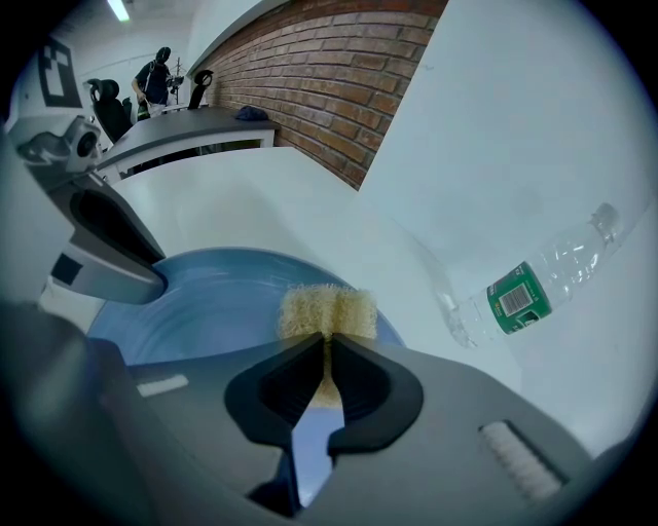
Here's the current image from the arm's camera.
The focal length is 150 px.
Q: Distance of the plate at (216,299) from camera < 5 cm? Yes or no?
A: No.
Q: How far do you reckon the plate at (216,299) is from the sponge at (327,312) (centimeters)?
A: 9.1
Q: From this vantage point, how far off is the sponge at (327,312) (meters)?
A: 0.117
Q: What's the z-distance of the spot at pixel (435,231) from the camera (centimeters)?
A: 23.5
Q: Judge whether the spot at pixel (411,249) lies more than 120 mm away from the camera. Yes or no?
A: Yes.
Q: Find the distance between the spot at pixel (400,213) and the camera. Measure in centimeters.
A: 26.9
